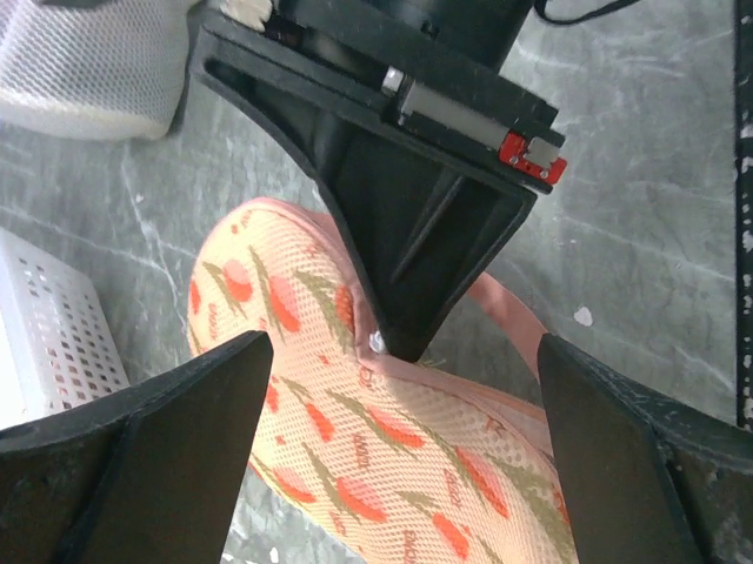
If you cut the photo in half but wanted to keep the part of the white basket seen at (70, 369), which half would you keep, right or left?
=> left
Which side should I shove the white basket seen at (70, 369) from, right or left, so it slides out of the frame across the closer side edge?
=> right
